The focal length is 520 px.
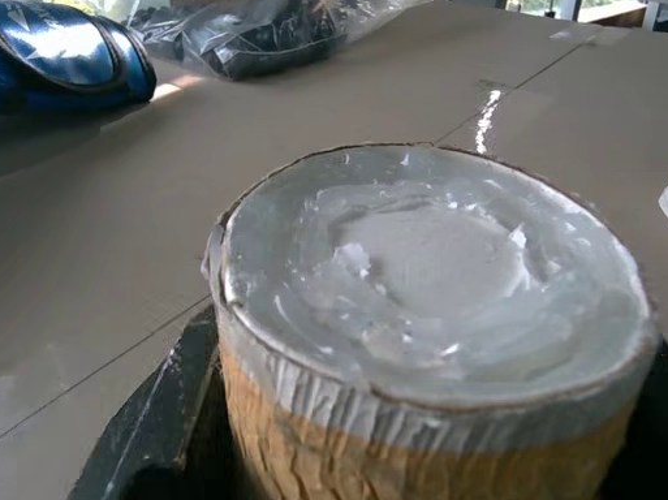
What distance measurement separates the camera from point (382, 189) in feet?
0.244

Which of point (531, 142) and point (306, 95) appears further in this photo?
point (306, 95)

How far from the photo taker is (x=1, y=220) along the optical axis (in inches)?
8.51

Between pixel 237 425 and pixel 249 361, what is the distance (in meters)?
0.011

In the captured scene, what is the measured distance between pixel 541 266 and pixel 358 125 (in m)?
0.253

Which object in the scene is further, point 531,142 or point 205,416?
point 531,142

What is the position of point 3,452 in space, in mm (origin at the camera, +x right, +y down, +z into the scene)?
(-84, 51, 128)

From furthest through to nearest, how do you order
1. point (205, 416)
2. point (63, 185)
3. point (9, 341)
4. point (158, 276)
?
point (63, 185), point (158, 276), point (9, 341), point (205, 416)

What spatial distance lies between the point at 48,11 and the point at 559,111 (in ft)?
1.022

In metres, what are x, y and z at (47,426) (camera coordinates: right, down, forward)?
(-0.076, 0.047, 0.134)

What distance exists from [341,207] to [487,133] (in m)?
0.253

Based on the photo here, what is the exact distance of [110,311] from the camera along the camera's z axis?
172mm

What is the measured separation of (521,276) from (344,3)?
433 millimetres

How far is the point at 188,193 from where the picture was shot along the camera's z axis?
23.7cm

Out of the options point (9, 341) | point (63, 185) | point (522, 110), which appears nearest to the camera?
point (9, 341)

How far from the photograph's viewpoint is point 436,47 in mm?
452

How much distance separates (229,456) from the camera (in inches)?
2.62

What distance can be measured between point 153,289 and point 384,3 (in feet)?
1.331

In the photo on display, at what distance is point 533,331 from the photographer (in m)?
0.057

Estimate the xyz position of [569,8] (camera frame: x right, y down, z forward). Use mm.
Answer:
(566, -582, 1224)

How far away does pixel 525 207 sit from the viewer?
71mm

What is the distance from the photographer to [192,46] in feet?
1.212

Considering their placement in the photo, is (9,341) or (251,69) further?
(251,69)
